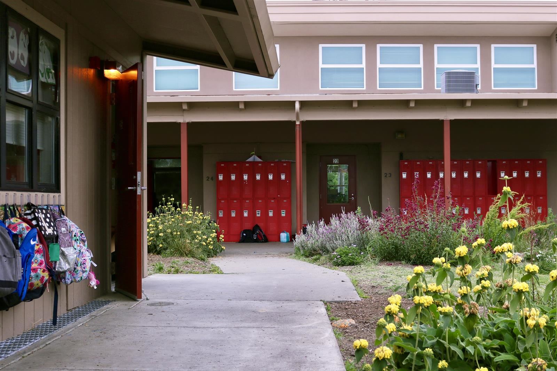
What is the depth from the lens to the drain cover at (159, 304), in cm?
510.5
